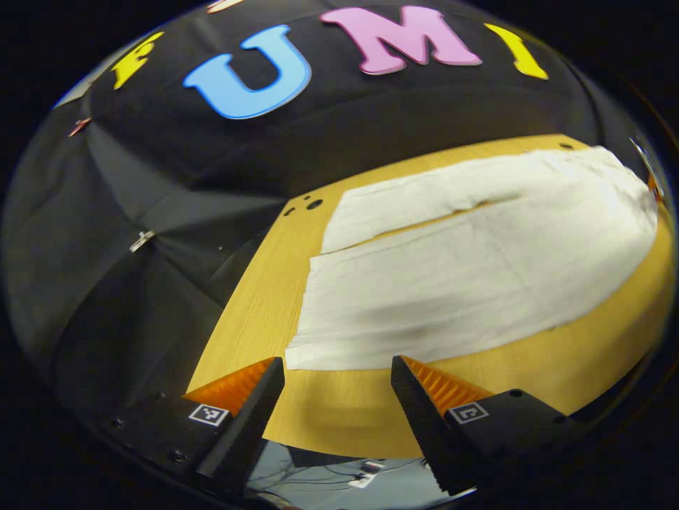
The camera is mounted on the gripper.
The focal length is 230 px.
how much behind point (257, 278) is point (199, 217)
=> 19.5 cm
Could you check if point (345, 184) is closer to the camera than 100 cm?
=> Yes
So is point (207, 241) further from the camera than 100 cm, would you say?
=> No
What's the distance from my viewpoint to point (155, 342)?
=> 53.2 cm
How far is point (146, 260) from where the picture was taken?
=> 56.0 cm
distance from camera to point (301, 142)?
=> 55.3 cm
